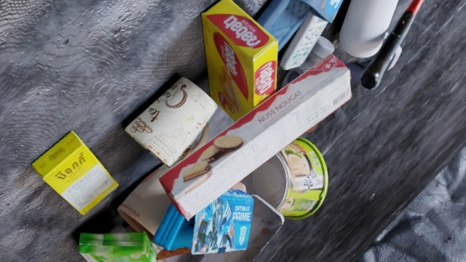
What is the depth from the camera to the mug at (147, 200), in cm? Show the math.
Opposite edges: (168, 167), (124, 220)
True size parallel to the image plane ≈ 10.0 cm
Apparent size = √((168 − 124)² + (220 − 167)²) = 69 px
Focal length ≈ 760 px
Depth = focal length × true size / apparent size = 760 × 10.0 / 69 = 110.1 cm
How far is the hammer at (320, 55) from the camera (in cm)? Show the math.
Opposite edges: (279, 77), (360, 79)
True size parallel to the image plane ≈ 14.0 cm
Apparent size = √((360 − 279)² + (79 − 77)²) = 81 px
Depth = focal length × true size / apparent size = 760 × 14.0 / 81 = 131.4 cm
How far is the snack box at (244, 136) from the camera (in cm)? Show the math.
Opposite edges: (170, 201), (347, 69)
True size parallel to the image plane ≈ 27.9 cm
Apparent size = √((347 − 170)² + (201 − 69)²) = 221 px
Depth = focal length × true size / apparent size = 760 × 27.9 / 221 = 95.9 cm
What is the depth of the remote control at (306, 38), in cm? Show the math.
Opposite edges: (319, 17), (285, 70)
True size parallel to the image plane ≈ 9.2 cm
Apparent size = √((319 − 285)² + (70 − 17)²) = 63 px
Depth = focal length × true size / apparent size = 760 × 9.2 / 63 = 111.0 cm
